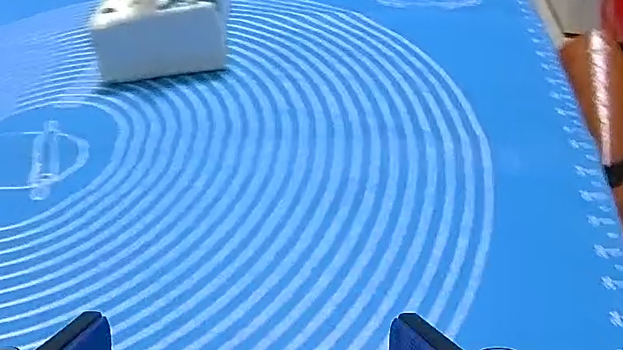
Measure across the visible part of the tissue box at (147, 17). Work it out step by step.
Real size ≈ 9.2 cm
Endpoints: (90, 25), (226, 8)
Apparent size = sqrt((226 - 90)^2 + (25 - 8)^2) = 137 px
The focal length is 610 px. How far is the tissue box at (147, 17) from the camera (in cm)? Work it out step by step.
Distance = focal length * real size / apparent size = 610 * 9.2 / 137 = 41.0 cm
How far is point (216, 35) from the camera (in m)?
0.394
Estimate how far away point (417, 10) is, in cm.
45.8
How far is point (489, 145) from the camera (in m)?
0.307
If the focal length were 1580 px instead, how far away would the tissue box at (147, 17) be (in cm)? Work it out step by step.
Distance = focal length * real size / apparent size = 1580 * 9.2 / 137 = 106.1 cm
